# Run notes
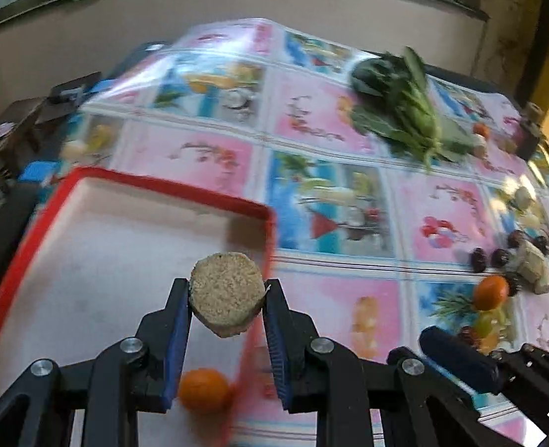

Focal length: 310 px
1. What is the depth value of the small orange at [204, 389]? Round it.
15 centimetres
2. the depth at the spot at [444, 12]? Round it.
86 centimetres
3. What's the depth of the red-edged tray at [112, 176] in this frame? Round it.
24 centimetres
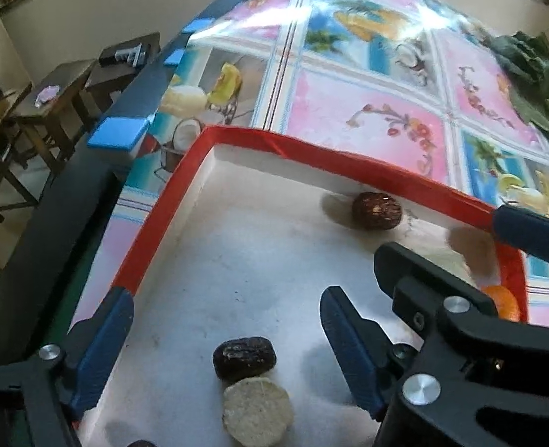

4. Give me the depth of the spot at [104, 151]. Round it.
17 centimetres
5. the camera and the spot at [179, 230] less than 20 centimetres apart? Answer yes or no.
Yes
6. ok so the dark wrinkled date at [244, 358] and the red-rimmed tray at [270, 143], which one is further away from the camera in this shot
The red-rimmed tray
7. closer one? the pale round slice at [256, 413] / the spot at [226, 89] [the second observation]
The pale round slice at [256, 413]
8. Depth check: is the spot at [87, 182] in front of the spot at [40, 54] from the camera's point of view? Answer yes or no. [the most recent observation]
Yes
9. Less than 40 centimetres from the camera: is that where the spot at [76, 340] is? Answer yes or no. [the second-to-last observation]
Yes
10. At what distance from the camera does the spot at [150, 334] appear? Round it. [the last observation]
12 centimetres
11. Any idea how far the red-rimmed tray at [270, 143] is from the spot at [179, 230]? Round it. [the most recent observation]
6 centimetres
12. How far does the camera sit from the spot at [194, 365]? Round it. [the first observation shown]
19 centimetres
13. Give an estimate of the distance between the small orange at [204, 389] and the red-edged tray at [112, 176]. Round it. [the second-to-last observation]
19 centimetres
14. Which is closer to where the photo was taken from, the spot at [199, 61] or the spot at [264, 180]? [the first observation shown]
The spot at [264, 180]
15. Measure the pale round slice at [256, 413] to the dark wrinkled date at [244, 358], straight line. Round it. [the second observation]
2 centimetres
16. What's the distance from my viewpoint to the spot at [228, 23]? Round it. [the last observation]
20 centimetres
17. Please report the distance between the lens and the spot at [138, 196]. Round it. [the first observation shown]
25 centimetres
